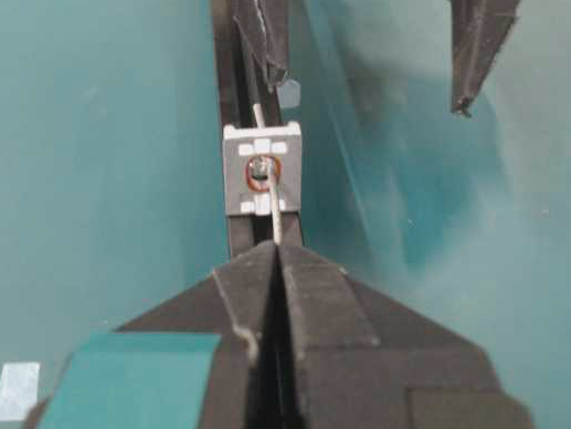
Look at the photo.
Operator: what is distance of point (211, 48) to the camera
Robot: The depth is 12in.
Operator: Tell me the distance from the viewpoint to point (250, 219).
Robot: Its depth is about 8in.
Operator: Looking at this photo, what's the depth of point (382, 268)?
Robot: Roughly 9in from the viewpoint.
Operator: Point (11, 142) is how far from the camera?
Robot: Its depth is about 10in.
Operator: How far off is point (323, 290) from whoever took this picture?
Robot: 4in.
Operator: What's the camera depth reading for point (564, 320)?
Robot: The depth is 9in.
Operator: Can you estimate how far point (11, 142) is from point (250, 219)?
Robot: 5in
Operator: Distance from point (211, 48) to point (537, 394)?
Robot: Looks like 8in.
